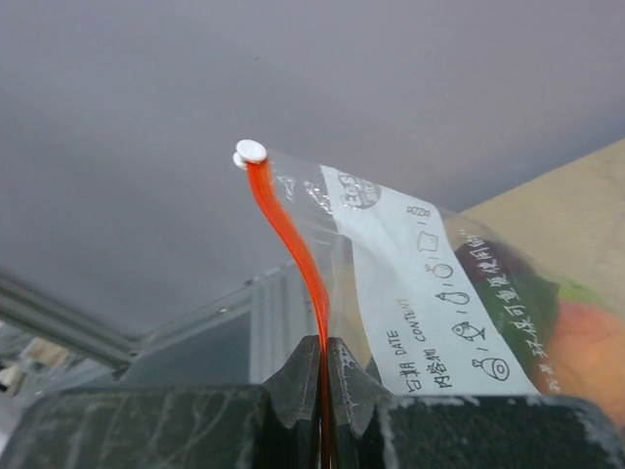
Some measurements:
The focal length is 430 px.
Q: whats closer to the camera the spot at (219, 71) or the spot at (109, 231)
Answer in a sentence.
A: Out of the spot at (219, 71) and the spot at (109, 231), closest to the camera is the spot at (219, 71).
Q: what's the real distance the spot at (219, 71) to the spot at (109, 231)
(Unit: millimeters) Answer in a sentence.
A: From the spot at (219, 71) to the spot at (109, 231) it is 215 millimeters.
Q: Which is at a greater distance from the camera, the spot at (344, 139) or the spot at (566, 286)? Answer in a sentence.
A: Of the spot at (344, 139) and the spot at (566, 286), the more remote from the camera is the spot at (344, 139).
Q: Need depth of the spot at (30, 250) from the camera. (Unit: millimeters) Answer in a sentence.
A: By my estimate, the spot at (30, 250) is 453 millimeters from the camera.
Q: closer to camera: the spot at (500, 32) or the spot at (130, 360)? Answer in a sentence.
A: Checking the spot at (500, 32) against the spot at (130, 360), the one with less depth is the spot at (500, 32).
